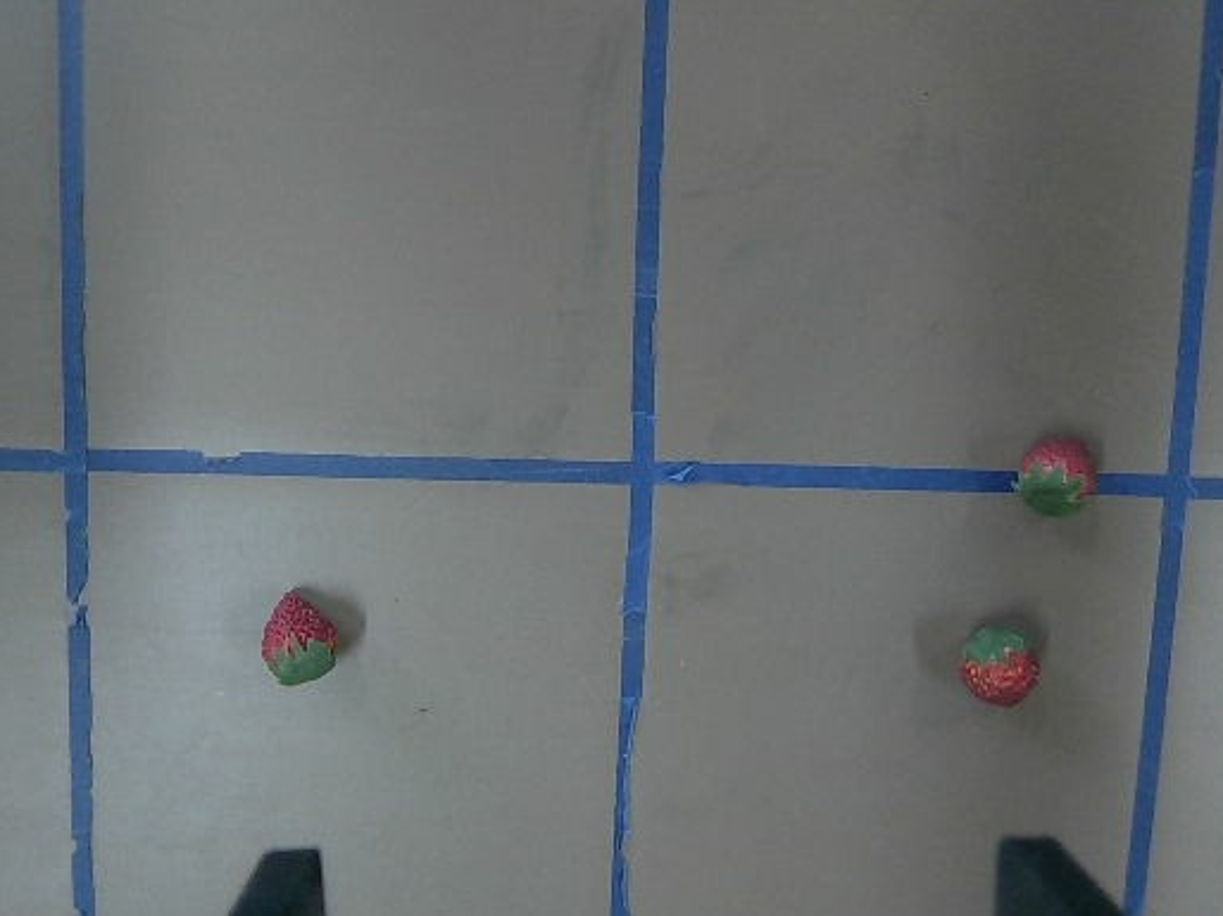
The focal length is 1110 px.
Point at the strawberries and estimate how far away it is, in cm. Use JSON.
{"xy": [298, 638], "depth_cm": 45.5}
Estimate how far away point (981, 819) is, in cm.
50.1
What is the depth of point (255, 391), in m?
0.471
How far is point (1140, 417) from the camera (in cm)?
48.1
